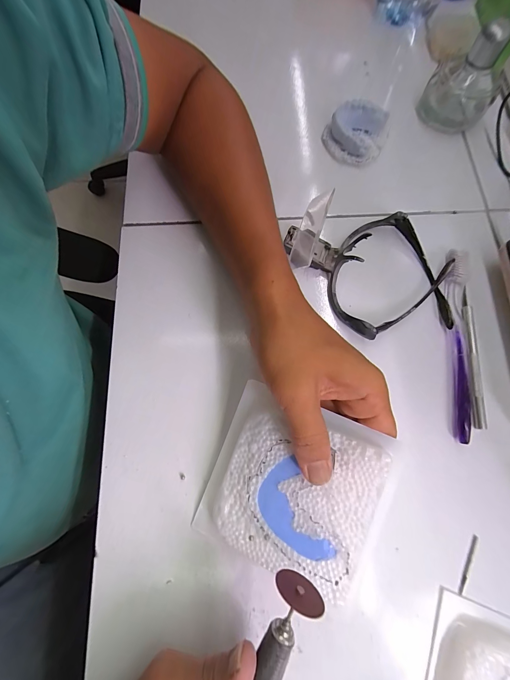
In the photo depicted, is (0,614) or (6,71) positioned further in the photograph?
(0,614)

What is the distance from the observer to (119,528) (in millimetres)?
230

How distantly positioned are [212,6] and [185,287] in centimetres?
57.2

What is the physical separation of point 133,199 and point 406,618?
17.79 inches

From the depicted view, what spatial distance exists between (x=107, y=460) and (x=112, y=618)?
0.363 feet

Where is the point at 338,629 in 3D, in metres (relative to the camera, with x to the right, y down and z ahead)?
(0.062, 0.215, 0.213)

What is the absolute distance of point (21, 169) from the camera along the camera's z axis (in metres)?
0.177

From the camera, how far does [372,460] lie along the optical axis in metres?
0.192

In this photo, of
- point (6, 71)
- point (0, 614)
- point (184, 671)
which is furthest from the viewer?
point (0, 614)

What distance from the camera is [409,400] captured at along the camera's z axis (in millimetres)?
255

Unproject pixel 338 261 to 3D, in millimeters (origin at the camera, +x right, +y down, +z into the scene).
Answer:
(81, -76, 279)

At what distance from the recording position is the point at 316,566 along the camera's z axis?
0.189 meters

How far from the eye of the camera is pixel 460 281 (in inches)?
11.39

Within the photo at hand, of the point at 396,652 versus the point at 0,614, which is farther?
the point at 0,614

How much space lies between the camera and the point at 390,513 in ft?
0.772

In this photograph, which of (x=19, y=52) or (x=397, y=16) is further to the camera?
(x=397, y=16)

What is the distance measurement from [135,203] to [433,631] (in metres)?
0.463

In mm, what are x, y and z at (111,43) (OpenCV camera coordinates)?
(-94, -195, 188)

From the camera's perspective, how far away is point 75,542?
41.1cm

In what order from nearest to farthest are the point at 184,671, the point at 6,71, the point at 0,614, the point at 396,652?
the point at 6,71, the point at 184,671, the point at 396,652, the point at 0,614

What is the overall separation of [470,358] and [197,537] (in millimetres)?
285

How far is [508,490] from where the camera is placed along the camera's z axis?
240 mm

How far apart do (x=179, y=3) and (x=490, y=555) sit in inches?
37.24
